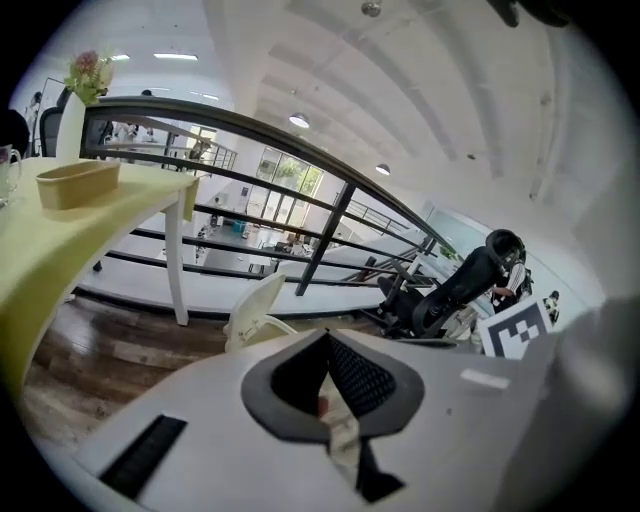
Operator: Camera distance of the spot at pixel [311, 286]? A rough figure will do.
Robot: It's 1.3m away.
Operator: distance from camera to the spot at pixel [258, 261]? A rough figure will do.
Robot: 4.5m, roughly.
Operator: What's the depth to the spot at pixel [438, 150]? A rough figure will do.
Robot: It's about 3.3m away.
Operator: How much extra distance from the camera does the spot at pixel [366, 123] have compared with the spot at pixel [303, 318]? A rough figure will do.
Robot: Something like 2.7m.
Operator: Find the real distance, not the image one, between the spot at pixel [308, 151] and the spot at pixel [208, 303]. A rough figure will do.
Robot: My estimate is 0.9m.
